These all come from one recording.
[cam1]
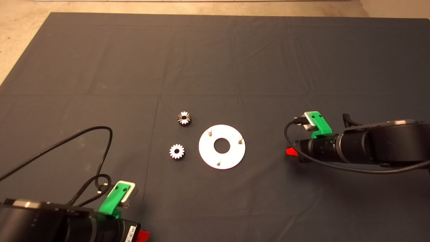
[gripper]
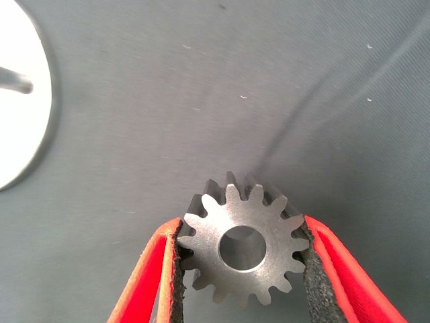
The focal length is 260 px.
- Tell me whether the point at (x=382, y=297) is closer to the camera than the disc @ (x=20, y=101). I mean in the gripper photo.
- yes
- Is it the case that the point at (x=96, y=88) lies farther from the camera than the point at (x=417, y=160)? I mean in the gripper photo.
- yes
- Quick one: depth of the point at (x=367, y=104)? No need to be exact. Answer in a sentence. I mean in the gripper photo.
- It's 13 centimeters away.
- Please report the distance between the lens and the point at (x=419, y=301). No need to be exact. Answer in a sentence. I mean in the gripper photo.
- It's 13 centimeters away.
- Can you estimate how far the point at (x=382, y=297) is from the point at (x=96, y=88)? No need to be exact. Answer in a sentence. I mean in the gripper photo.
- They're about 16 centimeters apart.
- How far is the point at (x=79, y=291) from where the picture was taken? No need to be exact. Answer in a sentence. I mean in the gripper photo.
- I'd estimate 17 centimeters.
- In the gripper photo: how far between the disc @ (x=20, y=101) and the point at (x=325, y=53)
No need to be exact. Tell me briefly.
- Looks like 18 centimeters.
